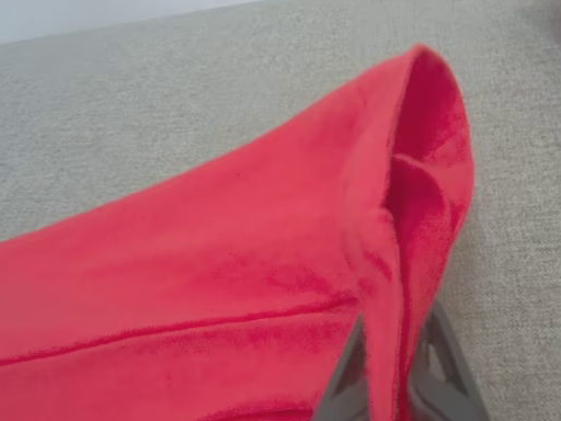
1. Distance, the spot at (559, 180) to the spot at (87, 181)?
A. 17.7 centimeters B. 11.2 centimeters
A.
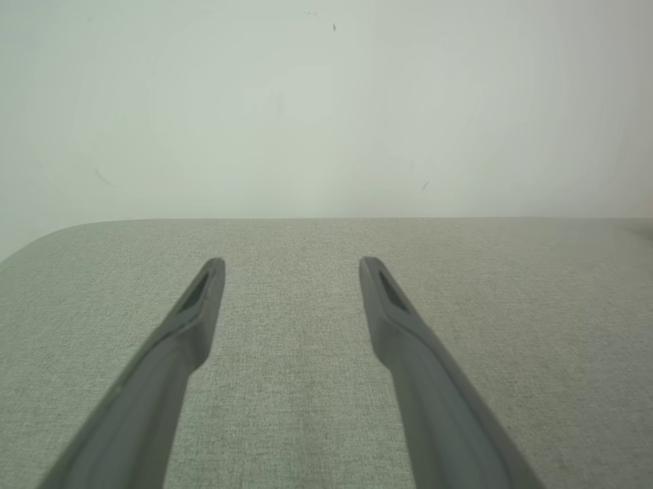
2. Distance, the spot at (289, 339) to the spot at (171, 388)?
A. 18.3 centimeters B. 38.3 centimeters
A.
